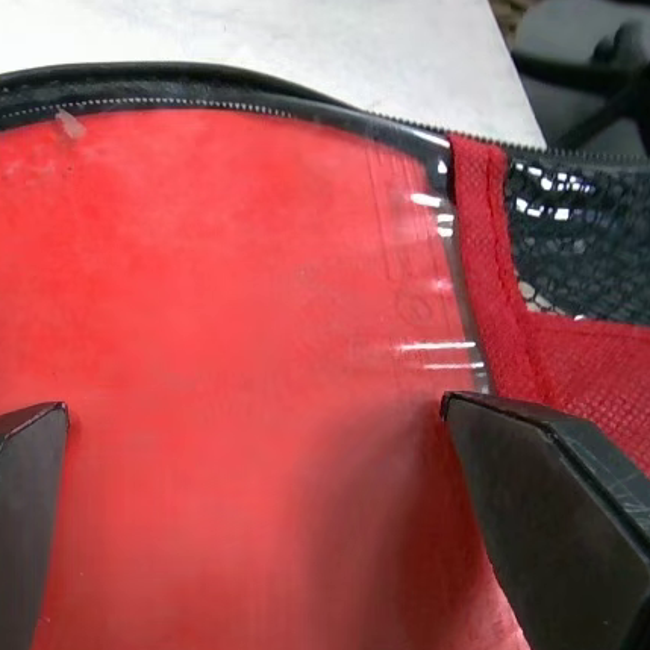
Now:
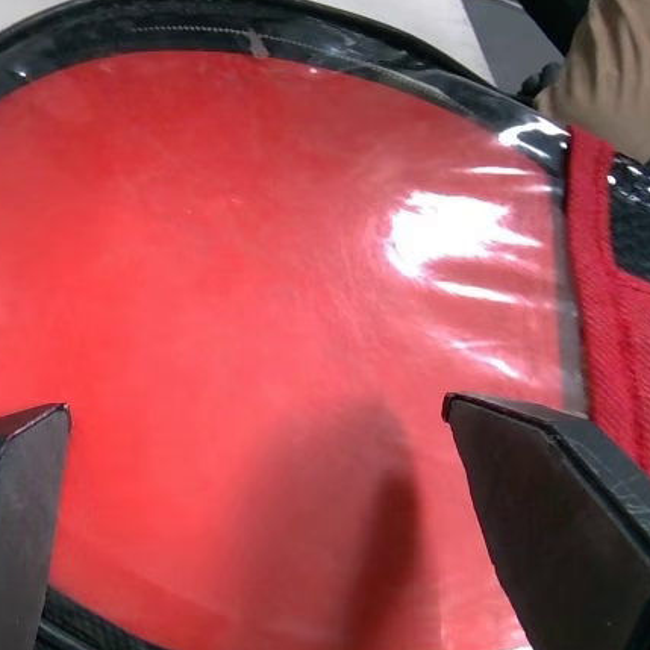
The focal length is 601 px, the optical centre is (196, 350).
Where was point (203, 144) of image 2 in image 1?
[169, 313]
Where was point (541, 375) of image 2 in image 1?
hidden
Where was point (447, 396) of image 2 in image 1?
on the gripper
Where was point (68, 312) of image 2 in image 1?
out of view
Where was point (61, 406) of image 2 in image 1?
on the gripper
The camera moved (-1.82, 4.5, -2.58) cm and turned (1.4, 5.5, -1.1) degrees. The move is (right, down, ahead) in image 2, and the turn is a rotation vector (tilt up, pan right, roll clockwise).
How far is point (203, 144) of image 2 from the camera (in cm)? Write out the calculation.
Match in image 1: (169, 313)
Lens distortion: small
Corrected for the turn = (169, 313) rotated by (-1.4, -5.5, 1.1) degrees = (111, 326)
Disparity in y = 326 - 144 = 182 px
Pixels from centre = 326 - 350 = -24 px
Depth = (focal length · move down - pixels from centre · move ahead) / disparity = (601 · 4.5 - (-24) · (-2.58)) / 182 = (2704.5 - 61.92) / 182 = 2642.58 / 182 = 14.5 cm
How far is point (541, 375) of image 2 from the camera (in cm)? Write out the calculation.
Match in image 1: hidden, so can't triangulate
Depth ≈ 12.5 cm
